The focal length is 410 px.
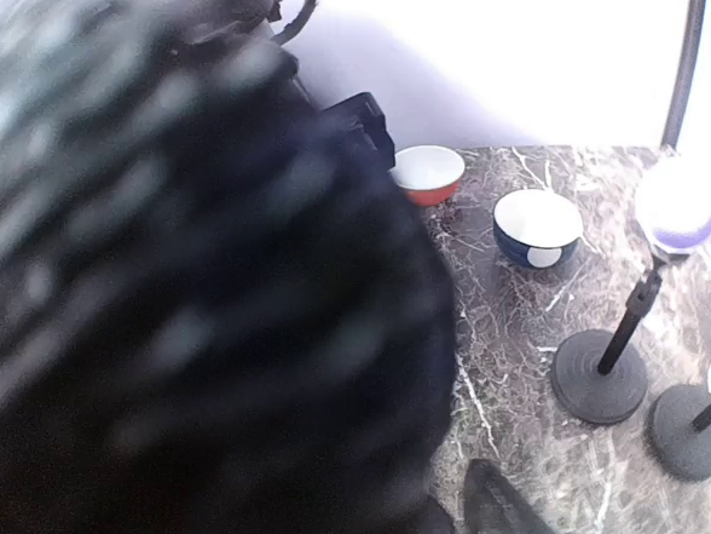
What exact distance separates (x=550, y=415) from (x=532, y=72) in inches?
22.92

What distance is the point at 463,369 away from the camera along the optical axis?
1.386 ft

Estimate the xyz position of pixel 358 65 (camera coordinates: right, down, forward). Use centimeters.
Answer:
(0.6, -35.2, 67.0)

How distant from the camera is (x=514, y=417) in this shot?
375mm

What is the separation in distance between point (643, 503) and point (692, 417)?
103 millimetres

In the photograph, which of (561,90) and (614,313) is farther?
(561,90)

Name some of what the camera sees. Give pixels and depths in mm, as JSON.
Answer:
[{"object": "blue bowl", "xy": [536, 225], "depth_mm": 495}]

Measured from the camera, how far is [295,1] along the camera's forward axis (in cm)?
57.0

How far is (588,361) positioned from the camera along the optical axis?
1.246 feet

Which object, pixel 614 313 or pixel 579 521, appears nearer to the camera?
pixel 579 521

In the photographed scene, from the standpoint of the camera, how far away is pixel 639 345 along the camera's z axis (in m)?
0.394

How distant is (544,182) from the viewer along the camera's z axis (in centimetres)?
61.5

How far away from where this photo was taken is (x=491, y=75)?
0.659m

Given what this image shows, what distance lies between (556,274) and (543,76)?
1.302 feet

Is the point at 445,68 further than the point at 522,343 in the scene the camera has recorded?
Yes

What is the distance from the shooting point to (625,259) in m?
0.480

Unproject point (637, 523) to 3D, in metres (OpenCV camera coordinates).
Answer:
(0.262, 0.236, 0.270)

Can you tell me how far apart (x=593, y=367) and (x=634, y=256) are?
0.692 feet
